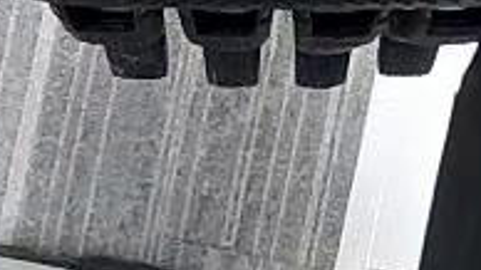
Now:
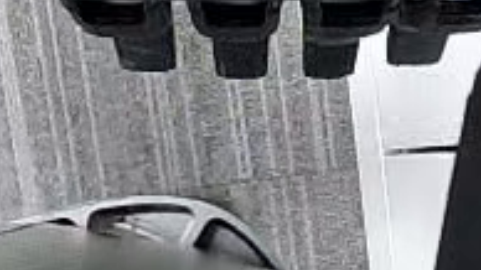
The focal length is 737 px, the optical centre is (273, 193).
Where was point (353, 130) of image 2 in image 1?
[341, 236]
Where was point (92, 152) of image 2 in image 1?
[91, 171]
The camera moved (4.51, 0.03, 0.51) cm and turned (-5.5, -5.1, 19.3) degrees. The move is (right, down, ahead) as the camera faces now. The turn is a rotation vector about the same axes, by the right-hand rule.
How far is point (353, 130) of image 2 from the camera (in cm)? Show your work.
Match in image 1: (341, 236)
Lens distortion: small
Without the rotation = (341, 236) rotated by (5.5, 5.1, -19.3) degrees = (405, 130)
Parallax in x = 405 - 353 = 52 px
Pixels from centre = 405 - 273 = 132 px
Depth = (focal length · move right - pixels from centre · move ahead) / parallax = (737 · 4.51 - 132 · 0.51) / 52 = (3323.87 - 67.32) / 52 = 3256.55 / 52 = 62.6 cm
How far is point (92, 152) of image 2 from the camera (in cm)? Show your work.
Match in image 1: (91, 171)
Lens distortion: small
Without the rotation = (91, 171) rotated by (5.5, 5.1, -19.3) degrees = (149, 152)
Parallax in x = 149 - 92 = 57 px
Pixels from centre = 149 - 273 = -124 px
Depth = (focal length · move right - pixels from centre · move ahead) / parallax = (737 · 4.51 - (-124) · 0.51) / 57 = (3323.87 - (-63.24)) / 57 = 3387.11 / 57 = 59.4 cm
